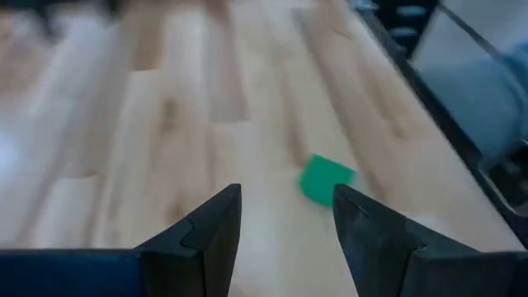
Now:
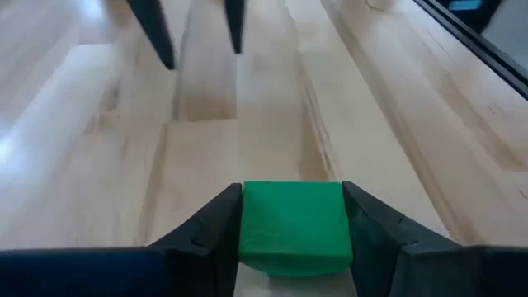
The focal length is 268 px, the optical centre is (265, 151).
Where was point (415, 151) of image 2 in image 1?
[351, 134]
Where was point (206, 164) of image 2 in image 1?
[236, 146]
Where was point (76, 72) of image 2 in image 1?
[138, 90]
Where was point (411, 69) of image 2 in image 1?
[355, 81]
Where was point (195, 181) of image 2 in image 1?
[232, 155]
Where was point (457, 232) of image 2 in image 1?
[366, 174]
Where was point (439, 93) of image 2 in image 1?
[370, 97]
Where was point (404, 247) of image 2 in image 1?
on the gripper
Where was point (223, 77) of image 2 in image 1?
[237, 90]
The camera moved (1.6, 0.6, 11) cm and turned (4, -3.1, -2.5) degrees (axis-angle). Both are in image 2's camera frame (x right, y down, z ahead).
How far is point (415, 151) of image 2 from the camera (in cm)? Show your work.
In image 1: (351, 134)
Lens distortion: small
Corrected for the turn = (351, 134) rotated by (-4, 3.1, 2.5) degrees = (367, 157)
Shift in x = 367 - 415 = -48 px
Pixels from centre = 367 - 265 = 102 px
Depth = (focal length · move right - pixels from centre · move ahead) / shift = (268 · 1.6 - 102 · 11) / (-48) = (428.8 - 1122) / (-48) = -693.2 / (-48) = 14.4 cm
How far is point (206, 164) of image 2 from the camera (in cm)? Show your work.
In image 1: (236, 146)
Lens distortion: small
Corrected for the turn = (236, 146) rotated by (-4, 3.1, 2.5) degrees = (250, 164)
Shift in x = 250 - 206 = 44 px
Pixels from centre = 250 - 265 = -15 px
Depth = (focal length · move right - pixels from centre · move ahead) / shift = (268 · 1.6 - (-15) · 11) / 44 = (428.8 - (-165)) / 44 = 593.8 / 44 = 13.5 cm
